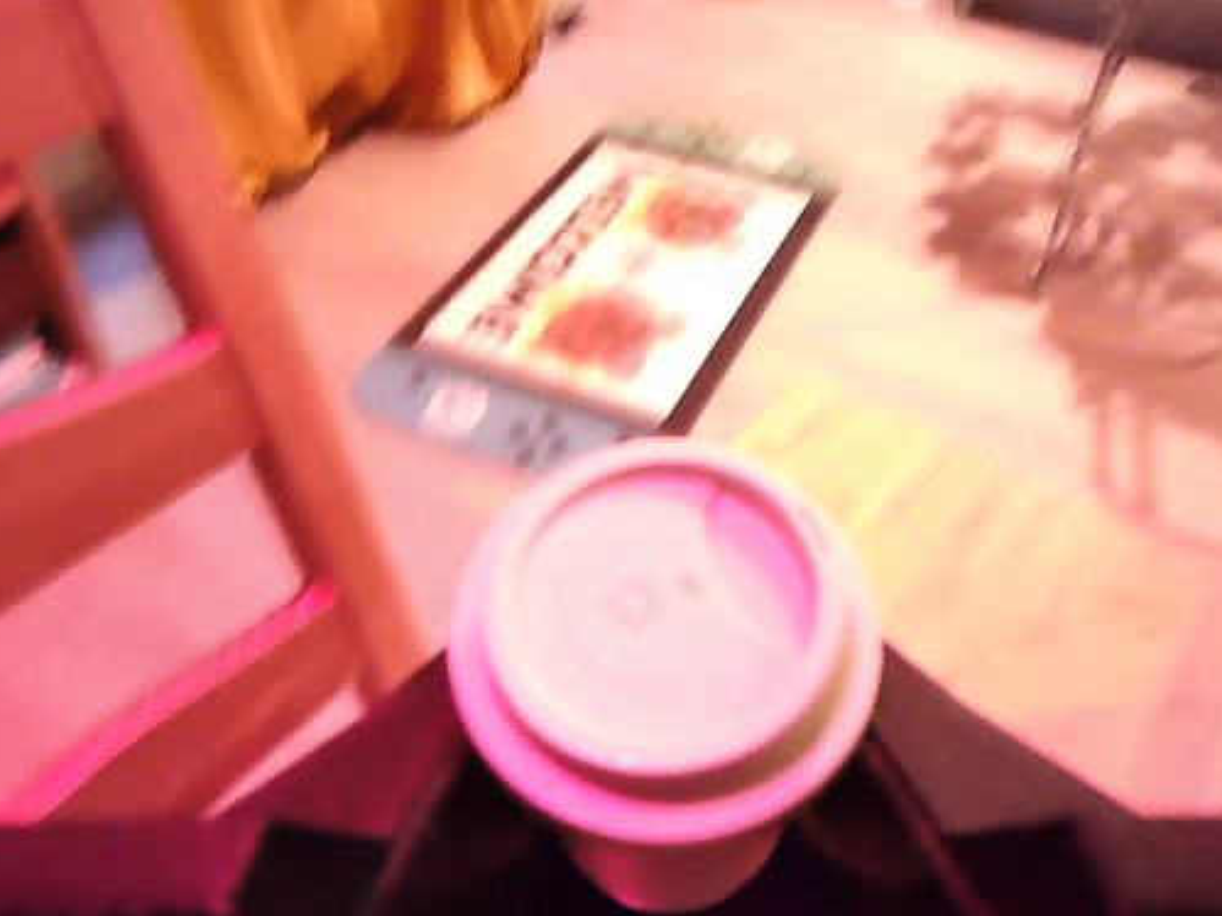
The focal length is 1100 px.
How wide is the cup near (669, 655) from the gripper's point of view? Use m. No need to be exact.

0.03 m

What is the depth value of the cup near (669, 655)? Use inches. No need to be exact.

3 in

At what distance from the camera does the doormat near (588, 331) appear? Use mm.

1548 mm

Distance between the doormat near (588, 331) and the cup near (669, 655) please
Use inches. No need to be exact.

58 in

